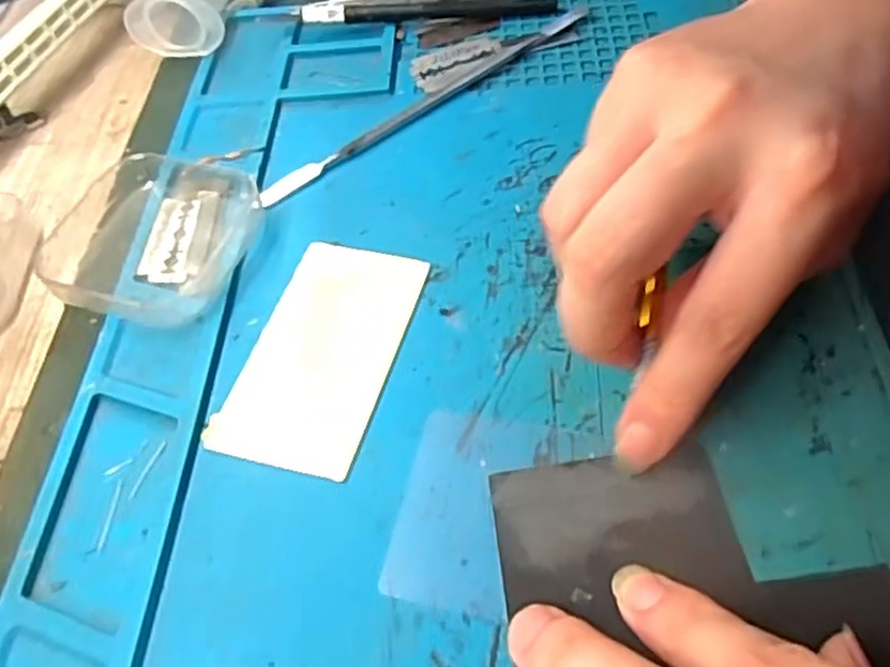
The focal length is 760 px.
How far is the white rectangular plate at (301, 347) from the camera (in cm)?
24.2
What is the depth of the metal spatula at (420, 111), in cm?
31.5
